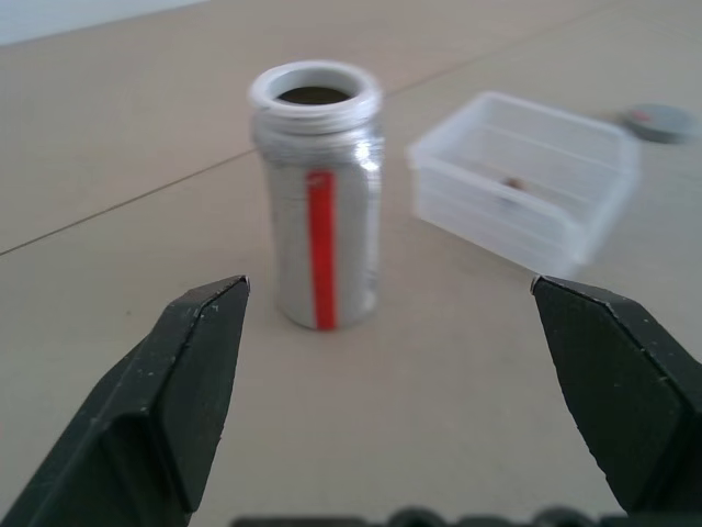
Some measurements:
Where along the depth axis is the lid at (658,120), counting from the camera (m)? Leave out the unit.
0.356
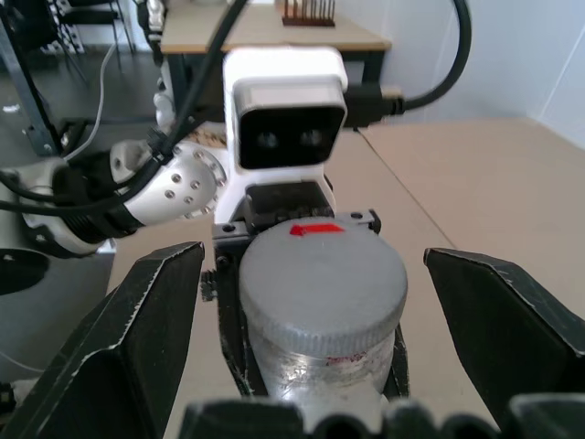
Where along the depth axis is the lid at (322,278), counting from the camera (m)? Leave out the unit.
0.095
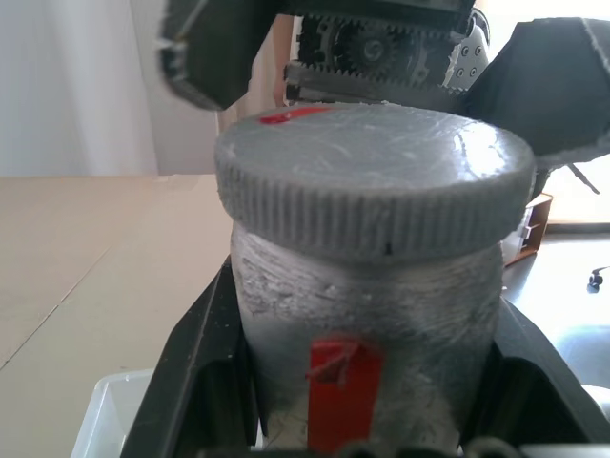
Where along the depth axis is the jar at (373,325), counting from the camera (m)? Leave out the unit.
0.056
